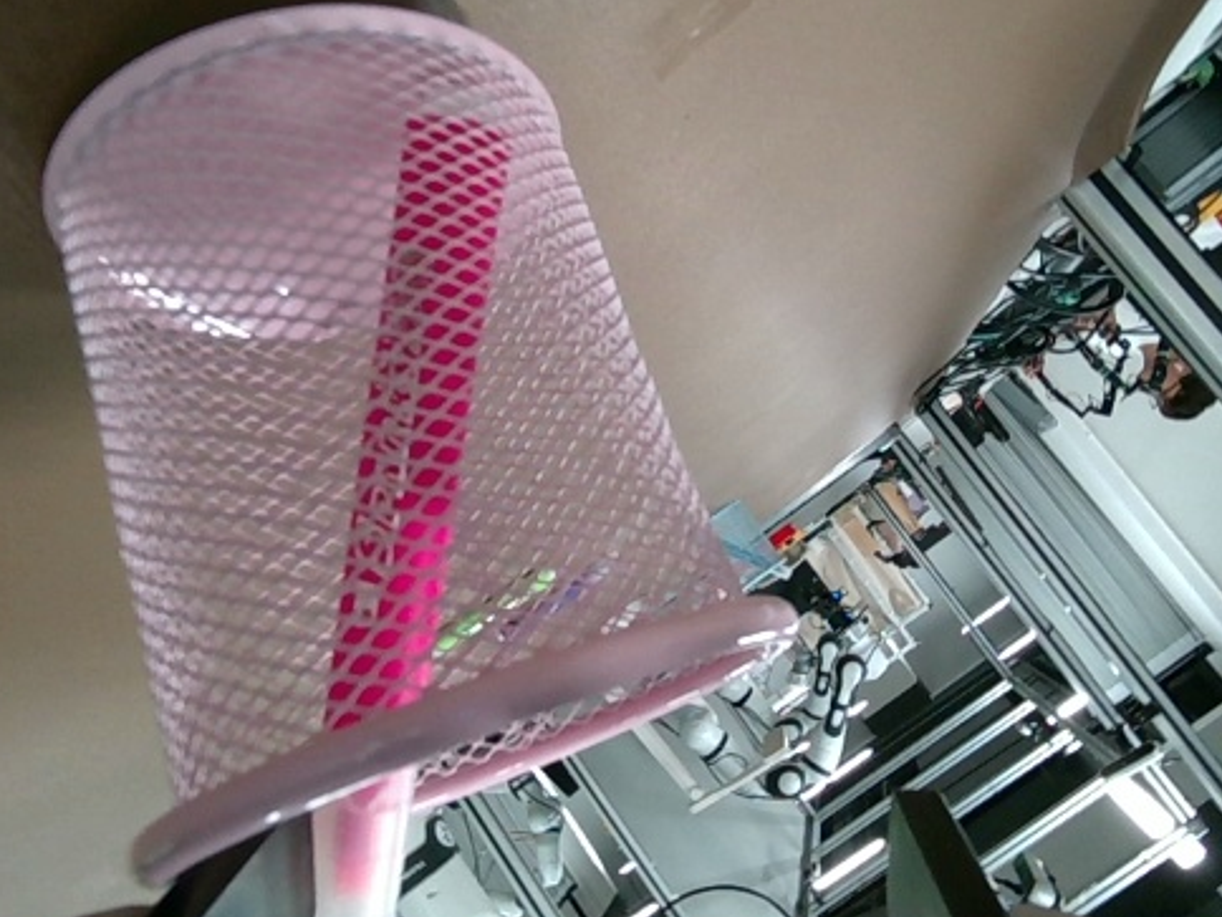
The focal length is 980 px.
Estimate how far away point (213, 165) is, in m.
0.131
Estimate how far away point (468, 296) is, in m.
0.135
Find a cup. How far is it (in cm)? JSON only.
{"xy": [231, 304], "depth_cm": 13.0}
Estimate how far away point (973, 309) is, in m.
1.061
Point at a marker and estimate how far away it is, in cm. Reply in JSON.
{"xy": [420, 430], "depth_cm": 12.6}
